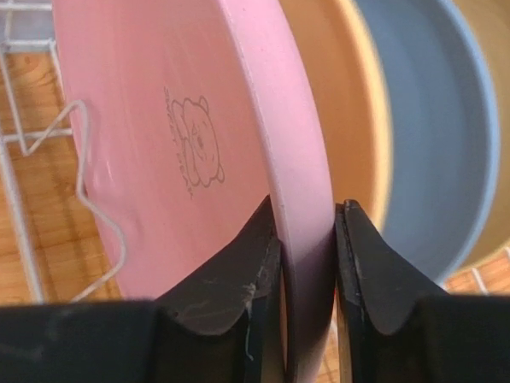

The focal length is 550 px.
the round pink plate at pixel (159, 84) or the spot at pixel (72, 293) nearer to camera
The round pink plate at pixel (159, 84).

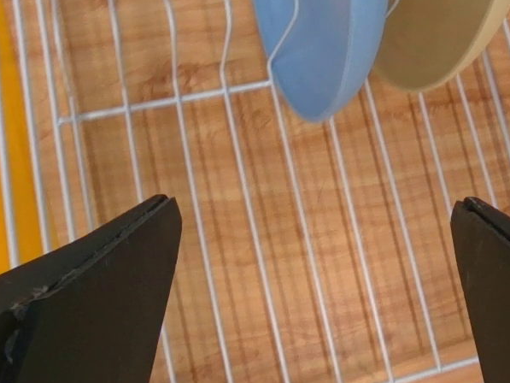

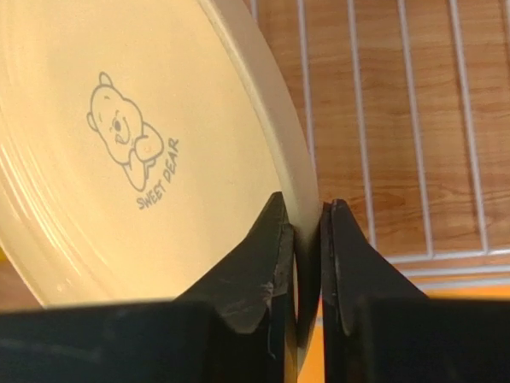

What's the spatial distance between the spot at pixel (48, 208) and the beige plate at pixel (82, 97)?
Around 6.3 cm.

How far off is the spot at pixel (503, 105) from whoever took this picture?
Around 30.3 cm.

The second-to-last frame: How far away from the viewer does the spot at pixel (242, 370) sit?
Around 34.1 cm.

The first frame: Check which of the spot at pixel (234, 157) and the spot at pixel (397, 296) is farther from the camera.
The spot at pixel (234, 157).

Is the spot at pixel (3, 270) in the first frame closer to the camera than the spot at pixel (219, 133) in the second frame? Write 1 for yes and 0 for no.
1

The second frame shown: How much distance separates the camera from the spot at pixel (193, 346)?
Around 34.2 cm.

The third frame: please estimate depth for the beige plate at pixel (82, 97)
Around 21.6 cm.

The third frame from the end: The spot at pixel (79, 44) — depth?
Around 23.2 cm.

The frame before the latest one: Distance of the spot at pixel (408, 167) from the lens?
Around 35.2 cm.

